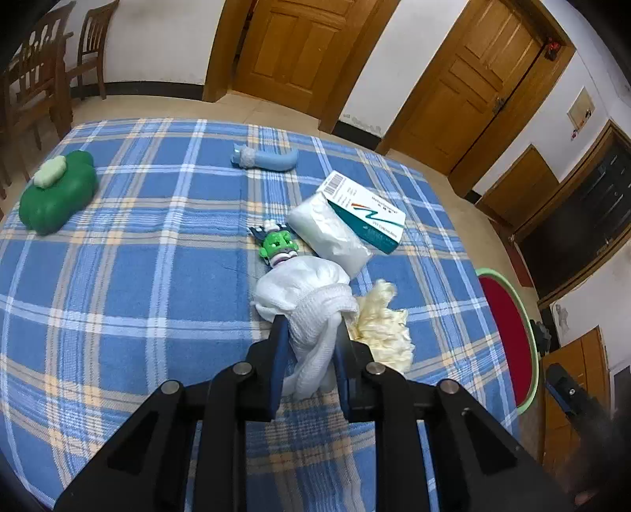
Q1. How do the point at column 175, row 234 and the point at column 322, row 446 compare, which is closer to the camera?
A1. Pretty sure it's the point at column 322, row 446.

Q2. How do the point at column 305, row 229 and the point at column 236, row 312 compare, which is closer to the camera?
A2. Pretty sure it's the point at column 236, row 312.

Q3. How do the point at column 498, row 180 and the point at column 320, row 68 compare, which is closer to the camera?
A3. Pretty sure it's the point at column 320, row 68.

